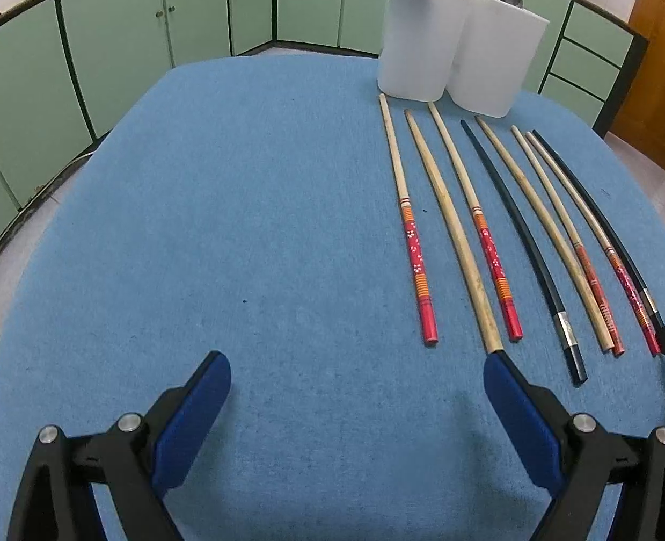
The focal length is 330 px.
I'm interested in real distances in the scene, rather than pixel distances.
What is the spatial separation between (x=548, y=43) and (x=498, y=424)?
6.045 feet

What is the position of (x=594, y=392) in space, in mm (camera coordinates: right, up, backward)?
(133, -64, -121)

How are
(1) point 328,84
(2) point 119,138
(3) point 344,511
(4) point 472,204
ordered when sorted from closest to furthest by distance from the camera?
(3) point 344,511 < (4) point 472,204 < (2) point 119,138 < (1) point 328,84

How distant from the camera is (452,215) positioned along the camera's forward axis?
181mm

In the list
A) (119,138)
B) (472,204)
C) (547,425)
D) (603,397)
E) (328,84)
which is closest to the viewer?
(547,425)

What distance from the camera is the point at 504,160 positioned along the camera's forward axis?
0.228 m

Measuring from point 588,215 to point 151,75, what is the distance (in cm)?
158.9

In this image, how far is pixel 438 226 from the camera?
18.2 cm

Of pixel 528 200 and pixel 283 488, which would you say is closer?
pixel 283 488

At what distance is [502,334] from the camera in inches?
5.60

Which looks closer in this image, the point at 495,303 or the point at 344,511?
the point at 344,511

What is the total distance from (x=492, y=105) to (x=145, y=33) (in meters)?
1.433

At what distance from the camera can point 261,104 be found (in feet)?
0.856

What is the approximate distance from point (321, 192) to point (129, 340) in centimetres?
13.5

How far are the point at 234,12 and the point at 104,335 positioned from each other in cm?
191.5

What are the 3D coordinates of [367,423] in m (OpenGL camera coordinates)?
(0.013, -0.060, -0.119)

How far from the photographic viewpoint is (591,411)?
0.115 meters

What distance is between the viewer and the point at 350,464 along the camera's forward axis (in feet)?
0.357

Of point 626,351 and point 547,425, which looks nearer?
point 547,425

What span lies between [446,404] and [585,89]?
1.921 meters

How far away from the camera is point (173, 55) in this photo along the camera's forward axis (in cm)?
115.5

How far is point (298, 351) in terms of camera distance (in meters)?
0.136

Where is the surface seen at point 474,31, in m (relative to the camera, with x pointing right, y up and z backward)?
(0.120, 0.209, -0.213)
